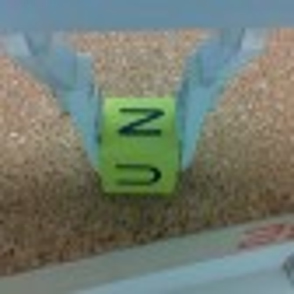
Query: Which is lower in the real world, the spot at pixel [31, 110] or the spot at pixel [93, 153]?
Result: The spot at pixel [31, 110].
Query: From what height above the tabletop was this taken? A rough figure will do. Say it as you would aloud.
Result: One hundred sixty-five millimetres.
